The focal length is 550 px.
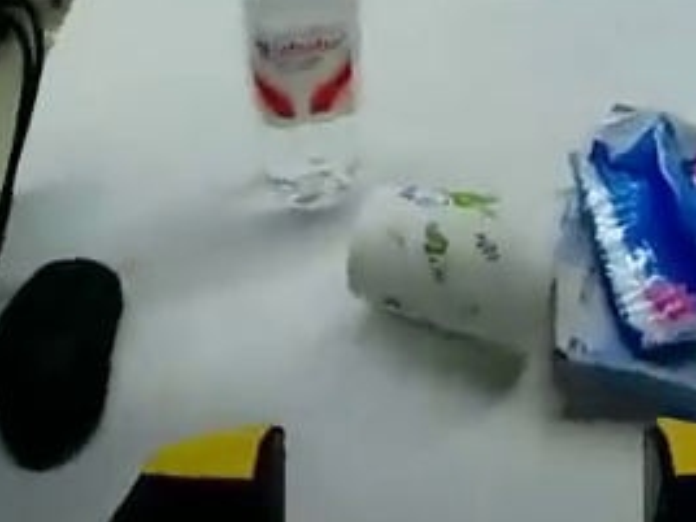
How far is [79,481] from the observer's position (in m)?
0.205

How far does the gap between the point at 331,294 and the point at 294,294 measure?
0.058 feet

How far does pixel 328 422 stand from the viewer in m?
0.221

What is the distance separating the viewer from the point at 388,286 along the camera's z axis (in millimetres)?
218

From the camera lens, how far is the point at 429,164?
1.039ft

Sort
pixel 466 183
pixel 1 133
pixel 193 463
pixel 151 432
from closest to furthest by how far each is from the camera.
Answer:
pixel 193 463
pixel 151 432
pixel 466 183
pixel 1 133

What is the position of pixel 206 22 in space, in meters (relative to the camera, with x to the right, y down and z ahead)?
(-0.136, -0.208, 0.453)

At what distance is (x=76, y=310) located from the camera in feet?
0.775

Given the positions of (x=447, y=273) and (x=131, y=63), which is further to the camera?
(x=131, y=63)

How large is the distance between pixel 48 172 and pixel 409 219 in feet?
0.861

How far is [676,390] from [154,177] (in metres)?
0.301

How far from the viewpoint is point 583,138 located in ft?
1.074

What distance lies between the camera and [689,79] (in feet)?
1.233

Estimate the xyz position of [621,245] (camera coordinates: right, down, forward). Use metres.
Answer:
(0.132, -0.005, 0.242)

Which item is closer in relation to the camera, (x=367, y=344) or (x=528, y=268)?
(x=528, y=268)

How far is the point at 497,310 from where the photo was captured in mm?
202

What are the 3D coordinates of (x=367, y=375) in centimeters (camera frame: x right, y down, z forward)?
(0.7, 4.9, 23.4)

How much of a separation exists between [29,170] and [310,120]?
0.224 metres

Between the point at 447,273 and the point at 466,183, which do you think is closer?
the point at 447,273

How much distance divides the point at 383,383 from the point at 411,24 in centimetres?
32.6

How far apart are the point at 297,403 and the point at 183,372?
0.180 ft

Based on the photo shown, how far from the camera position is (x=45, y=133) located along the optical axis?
14.15 inches

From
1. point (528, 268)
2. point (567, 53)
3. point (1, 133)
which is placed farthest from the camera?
point (1, 133)
